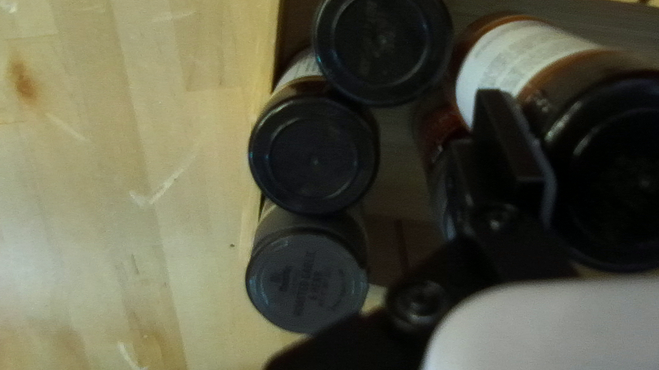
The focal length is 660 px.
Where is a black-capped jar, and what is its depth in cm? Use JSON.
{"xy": [308, 283], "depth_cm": 23.1}
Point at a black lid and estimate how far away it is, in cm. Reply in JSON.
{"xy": [384, 30], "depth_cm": 20.6}
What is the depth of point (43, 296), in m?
0.373
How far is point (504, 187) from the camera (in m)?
0.134
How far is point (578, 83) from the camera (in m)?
0.145
